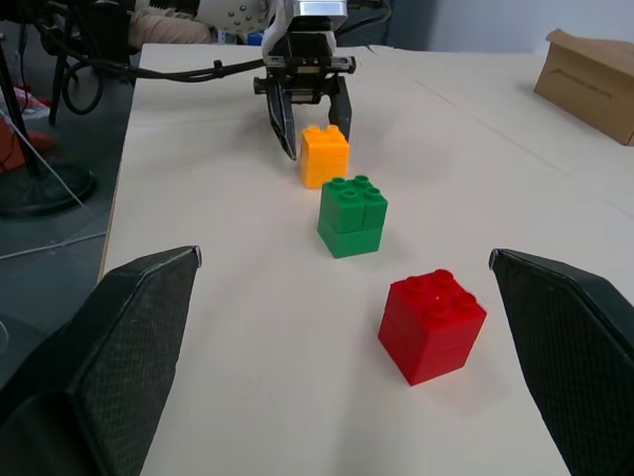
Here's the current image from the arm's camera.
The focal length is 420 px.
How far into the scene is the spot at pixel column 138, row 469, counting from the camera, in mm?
68

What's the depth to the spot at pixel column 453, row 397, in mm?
185

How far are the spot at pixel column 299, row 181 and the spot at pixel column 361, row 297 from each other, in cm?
13.0

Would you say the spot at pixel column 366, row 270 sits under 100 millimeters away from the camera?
No

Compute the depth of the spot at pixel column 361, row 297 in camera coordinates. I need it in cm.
23.2

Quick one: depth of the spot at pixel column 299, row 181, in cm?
32.9

